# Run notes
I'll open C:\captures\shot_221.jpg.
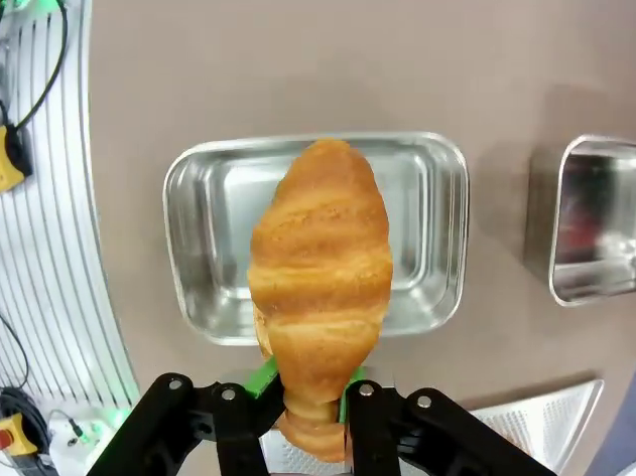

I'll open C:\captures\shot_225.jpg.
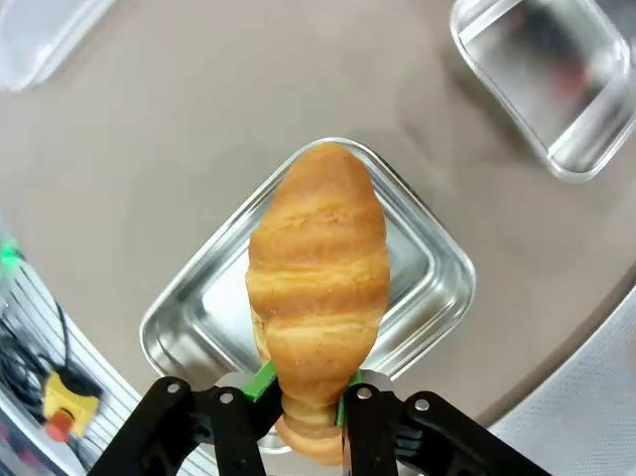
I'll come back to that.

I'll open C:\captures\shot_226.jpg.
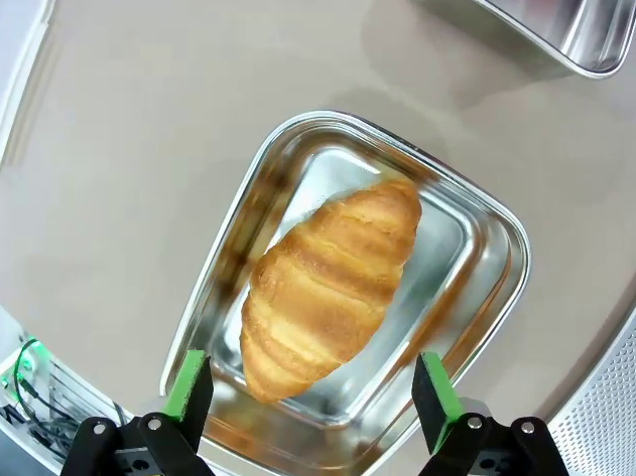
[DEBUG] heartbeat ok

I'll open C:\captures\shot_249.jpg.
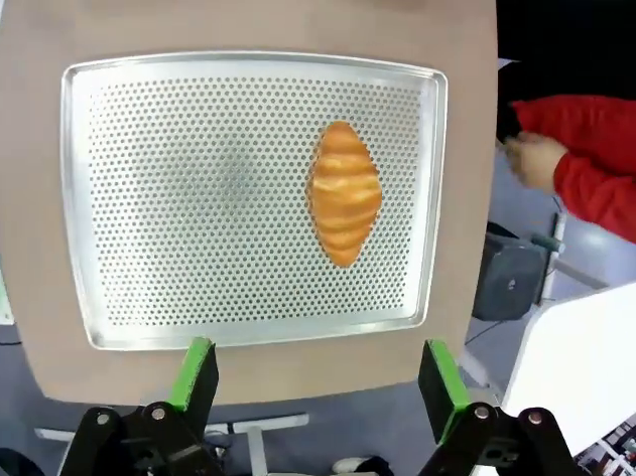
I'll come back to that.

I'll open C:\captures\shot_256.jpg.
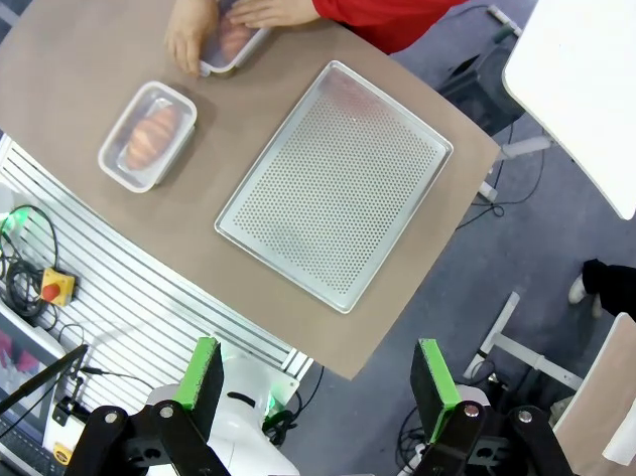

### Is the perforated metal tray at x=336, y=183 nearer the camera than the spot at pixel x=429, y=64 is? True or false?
true

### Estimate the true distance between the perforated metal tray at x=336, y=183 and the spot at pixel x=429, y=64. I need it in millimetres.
1315

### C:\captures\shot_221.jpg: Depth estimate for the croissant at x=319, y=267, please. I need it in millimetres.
108

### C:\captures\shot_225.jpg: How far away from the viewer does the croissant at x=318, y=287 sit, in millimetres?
107

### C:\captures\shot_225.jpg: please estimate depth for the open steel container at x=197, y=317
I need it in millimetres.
251

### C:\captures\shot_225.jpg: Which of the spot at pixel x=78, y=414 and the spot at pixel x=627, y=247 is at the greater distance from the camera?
spot at pixel x=78, y=414

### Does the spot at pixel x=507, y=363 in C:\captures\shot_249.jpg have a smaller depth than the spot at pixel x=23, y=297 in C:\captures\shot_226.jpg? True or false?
false

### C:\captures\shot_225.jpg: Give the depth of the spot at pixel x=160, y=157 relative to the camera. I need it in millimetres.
239

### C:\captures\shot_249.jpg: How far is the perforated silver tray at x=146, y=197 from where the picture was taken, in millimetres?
336

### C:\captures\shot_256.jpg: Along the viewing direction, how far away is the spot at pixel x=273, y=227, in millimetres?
679

